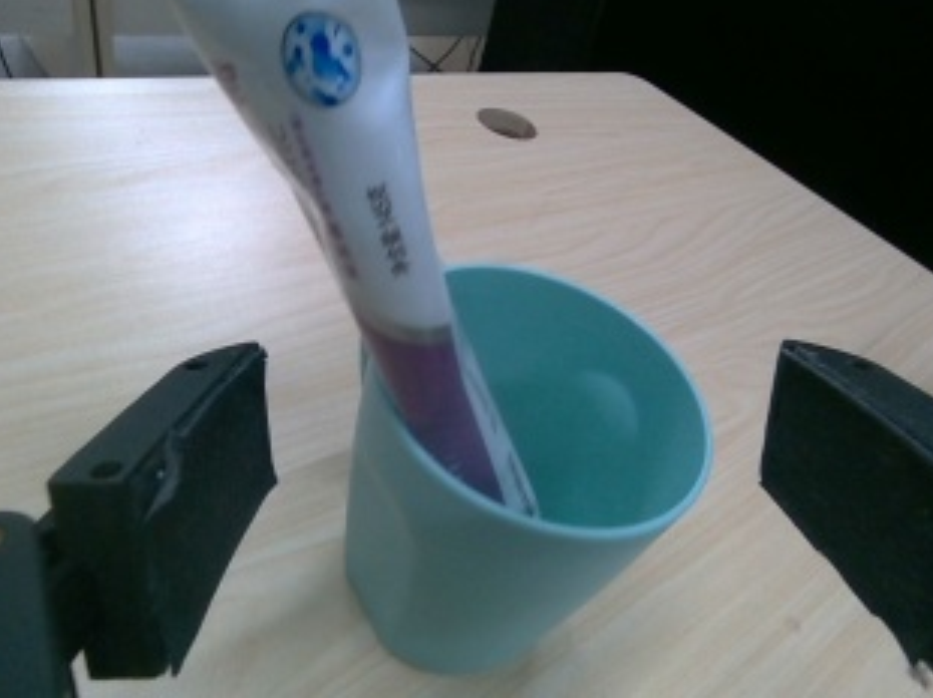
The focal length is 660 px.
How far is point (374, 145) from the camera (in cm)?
9.7
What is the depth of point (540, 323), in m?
0.199
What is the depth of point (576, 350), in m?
0.200
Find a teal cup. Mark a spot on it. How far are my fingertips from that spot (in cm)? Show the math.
Where the fingertips would meet: at (510, 380), depth ≈ 11.4 cm
Teal cup: at (525, 576), depth ≈ 14.1 cm
Forward = object depth - fingertip depth = 14.1 - 11.4 = 2.7 cm
Right of the fingertips ≈ 0.6 cm
Down from the fingertips ≈ 4.4 cm
Straight-line distance = sqrt(forward^2 + right^2 + down^2) = sqrt(2.7^2 + 0.6^2 + 4.4^2) = 5.2 cm
